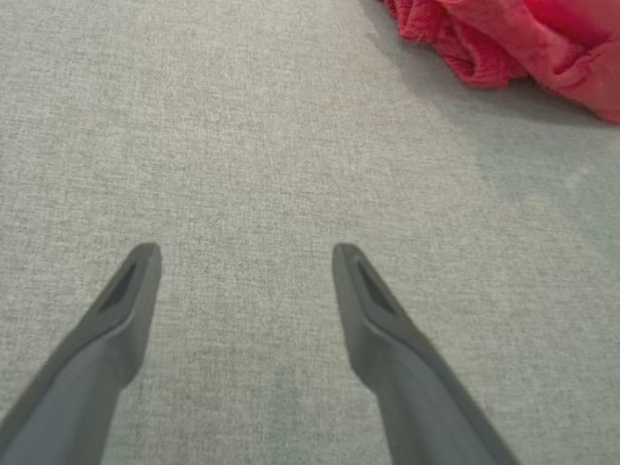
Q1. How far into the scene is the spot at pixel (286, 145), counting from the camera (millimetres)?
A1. 191 millimetres

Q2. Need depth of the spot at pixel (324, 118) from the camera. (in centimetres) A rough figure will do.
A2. 21 centimetres

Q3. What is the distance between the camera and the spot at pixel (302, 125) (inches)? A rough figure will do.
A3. 8 inches

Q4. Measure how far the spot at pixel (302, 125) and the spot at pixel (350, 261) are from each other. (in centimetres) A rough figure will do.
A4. 12 centimetres

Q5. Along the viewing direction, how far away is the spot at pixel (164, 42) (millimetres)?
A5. 208 millimetres

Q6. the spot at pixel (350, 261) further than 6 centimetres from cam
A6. Yes

